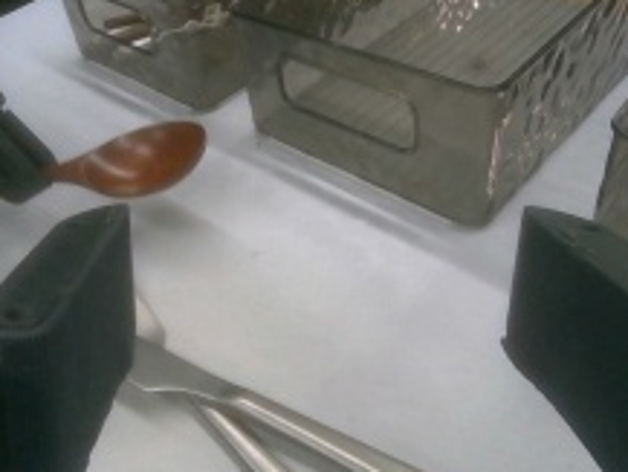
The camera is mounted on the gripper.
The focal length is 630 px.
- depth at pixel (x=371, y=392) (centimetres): 24.4
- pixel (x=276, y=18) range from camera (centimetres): 34.5
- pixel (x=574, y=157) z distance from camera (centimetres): 32.8
